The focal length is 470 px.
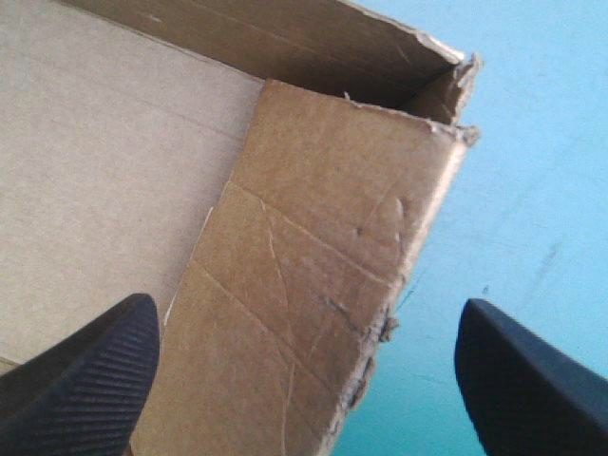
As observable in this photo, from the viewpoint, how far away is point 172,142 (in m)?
0.233

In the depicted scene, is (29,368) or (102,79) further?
(102,79)

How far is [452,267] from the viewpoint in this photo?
244mm

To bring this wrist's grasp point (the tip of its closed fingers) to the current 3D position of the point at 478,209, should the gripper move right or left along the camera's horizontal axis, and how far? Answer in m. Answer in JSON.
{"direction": "right", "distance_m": 0.088}

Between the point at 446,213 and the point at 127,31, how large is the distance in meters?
0.180

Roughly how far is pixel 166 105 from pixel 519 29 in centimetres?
17.5

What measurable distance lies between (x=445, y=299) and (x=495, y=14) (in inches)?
5.66

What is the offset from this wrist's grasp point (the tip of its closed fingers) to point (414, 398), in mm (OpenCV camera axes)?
(58, 71, 130)

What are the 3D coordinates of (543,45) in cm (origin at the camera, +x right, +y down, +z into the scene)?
(11.8, -7.9, 23.1)

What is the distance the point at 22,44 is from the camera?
0.737ft

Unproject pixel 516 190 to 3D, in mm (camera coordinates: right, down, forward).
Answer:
(109, -8, 241)

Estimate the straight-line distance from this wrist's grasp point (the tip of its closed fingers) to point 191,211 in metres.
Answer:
0.132

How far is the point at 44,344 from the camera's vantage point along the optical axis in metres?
0.242

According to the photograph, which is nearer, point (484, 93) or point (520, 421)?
point (520, 421)

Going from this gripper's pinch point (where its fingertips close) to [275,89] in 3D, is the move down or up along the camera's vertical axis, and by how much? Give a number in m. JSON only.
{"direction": "up", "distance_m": 0.086}

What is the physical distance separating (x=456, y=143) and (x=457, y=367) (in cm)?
5.7

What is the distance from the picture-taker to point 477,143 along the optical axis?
23.7cm

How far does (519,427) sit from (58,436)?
3.26 inches

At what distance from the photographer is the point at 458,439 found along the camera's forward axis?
255 millimetres

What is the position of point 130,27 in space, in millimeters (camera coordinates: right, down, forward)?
(-82, -85, 225)

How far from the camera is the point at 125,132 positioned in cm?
23.1

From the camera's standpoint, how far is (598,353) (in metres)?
0.252

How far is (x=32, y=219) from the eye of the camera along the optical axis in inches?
9.22

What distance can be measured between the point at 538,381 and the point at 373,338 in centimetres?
3.9
